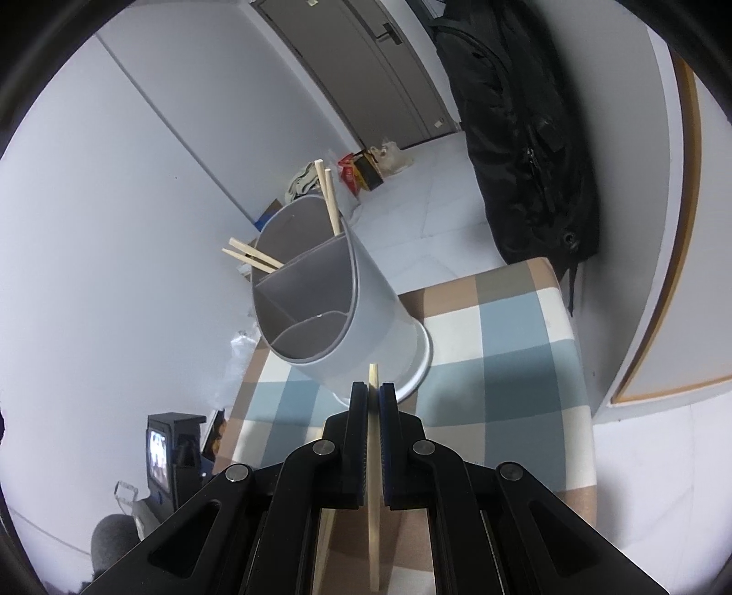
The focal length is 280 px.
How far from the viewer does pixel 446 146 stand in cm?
179.0

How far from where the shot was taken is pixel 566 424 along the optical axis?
17.0 centimetres

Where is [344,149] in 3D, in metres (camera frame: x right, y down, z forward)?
(-0.259, -1.476, 2.166)

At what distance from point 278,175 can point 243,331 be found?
96.9 cm

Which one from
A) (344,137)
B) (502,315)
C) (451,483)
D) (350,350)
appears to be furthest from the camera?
(344,137)

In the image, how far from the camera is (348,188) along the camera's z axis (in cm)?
177.1

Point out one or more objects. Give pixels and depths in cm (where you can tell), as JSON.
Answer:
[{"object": "black jacket", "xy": [526, 137], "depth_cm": 21.8}, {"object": "door", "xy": [366, 69]}, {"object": "holder", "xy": [330, 302], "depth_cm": 25.1}]

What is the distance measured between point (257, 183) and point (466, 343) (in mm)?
1487

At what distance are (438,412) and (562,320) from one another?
14.5cm

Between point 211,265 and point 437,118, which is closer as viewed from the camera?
point 211,265

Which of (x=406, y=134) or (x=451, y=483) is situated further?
(x=406, y=134)

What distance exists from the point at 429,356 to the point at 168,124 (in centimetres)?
145.3

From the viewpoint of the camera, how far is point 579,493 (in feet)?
0.43

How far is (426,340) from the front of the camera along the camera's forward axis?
10.96 inches

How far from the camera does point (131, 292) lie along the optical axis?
2.487ft

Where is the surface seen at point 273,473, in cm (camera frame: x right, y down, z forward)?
(-2.8, 4.3, 6.6)

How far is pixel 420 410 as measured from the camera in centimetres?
24.8

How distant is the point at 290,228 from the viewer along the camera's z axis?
0.789 ft
